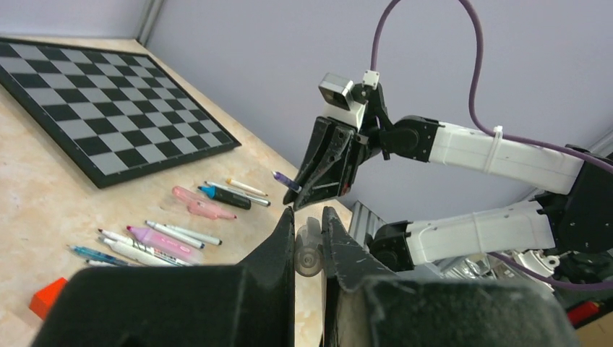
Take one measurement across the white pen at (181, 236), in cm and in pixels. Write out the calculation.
Physical size ≈ 8.4 cm
Opposite edges: (145, 221), (203, 246)
Size in pixels = √((203 - 145)² + (246 - 221)²) = 63 px
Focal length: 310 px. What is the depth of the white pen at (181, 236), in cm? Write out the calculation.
Distance from the camera = focal length × physical size / size in pixels = 310 × 8.4 / 63 = 41.3 cm
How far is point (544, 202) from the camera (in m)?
0.425
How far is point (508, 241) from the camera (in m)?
0.441
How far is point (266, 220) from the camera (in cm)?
57.7
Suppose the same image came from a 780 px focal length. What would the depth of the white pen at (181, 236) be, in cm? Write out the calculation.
Distance from the camera = focal length × physical size / size in pixels = 780 × 8.4 / 63 = 104.0 cm
